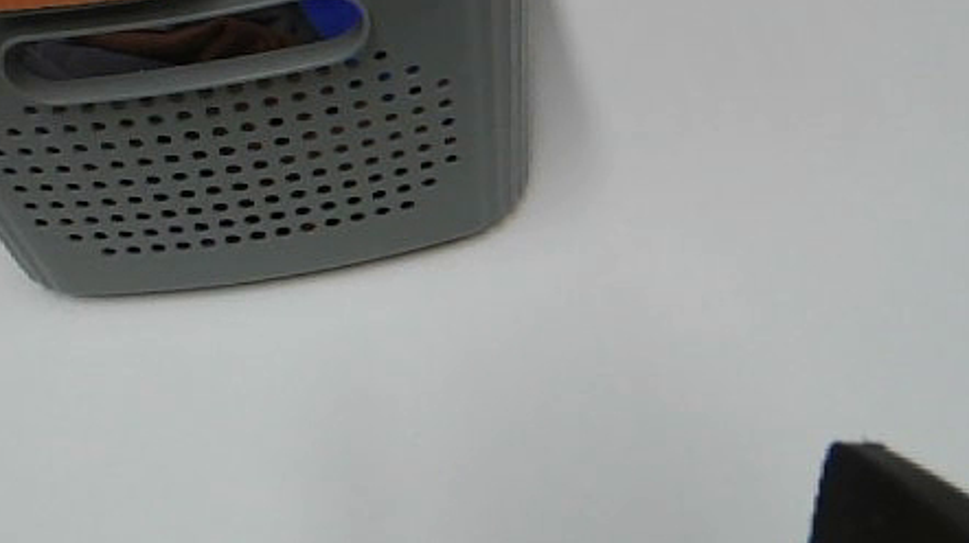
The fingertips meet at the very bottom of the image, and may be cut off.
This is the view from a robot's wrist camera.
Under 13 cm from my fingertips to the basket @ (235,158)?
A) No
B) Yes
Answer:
A) No
